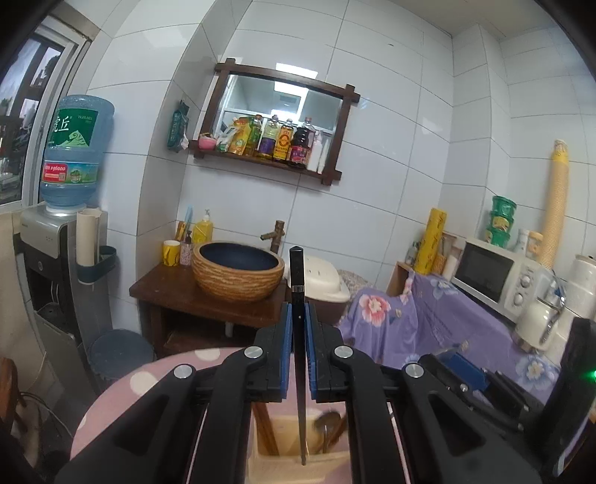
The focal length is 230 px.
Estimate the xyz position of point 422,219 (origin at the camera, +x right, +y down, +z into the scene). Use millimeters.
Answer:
(771, -191, 1267)

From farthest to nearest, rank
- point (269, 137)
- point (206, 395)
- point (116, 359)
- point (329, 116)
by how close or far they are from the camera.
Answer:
point (329, 116) → point (269, 137) → point (116, 359) → point (206, 395)

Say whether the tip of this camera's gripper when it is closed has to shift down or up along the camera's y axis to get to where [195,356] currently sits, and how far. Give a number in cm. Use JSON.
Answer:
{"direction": "down", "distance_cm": 23.9}

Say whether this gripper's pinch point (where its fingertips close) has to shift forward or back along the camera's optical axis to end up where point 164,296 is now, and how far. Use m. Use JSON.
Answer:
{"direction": "forward", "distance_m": 0.587}

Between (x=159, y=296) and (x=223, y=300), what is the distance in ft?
0.81

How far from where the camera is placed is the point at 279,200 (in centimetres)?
113.9

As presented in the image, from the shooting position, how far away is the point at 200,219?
110.5 centimetres

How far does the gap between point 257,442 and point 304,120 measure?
4.100 feet

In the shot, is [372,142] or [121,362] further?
[372,142]

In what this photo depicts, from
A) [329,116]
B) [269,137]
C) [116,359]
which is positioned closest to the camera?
[116,359]

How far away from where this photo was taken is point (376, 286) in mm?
1345

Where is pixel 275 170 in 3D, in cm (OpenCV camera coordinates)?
(-11.8, -39.7, 109.7)

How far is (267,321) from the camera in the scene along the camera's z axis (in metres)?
0.78

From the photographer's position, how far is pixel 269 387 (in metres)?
0.07

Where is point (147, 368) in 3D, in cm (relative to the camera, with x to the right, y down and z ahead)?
(-35.2, 27.7, 39.2)

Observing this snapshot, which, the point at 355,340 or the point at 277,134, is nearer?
the point at 355,340

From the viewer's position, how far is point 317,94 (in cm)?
101.4

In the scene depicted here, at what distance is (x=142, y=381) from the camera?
13.80 inches

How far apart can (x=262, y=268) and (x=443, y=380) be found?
3.096 feet

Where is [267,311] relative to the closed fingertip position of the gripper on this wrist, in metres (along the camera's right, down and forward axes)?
(-0.116, 0.195, 0.695)

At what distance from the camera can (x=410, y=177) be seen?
118.9cm

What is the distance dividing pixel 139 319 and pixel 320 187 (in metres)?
1.08

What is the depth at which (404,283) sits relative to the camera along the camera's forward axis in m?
1.24

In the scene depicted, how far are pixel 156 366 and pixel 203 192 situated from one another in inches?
34.88

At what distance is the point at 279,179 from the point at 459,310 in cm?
103.8

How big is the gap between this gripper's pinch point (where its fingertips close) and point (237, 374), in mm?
68

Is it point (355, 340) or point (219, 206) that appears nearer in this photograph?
point (355, 340)
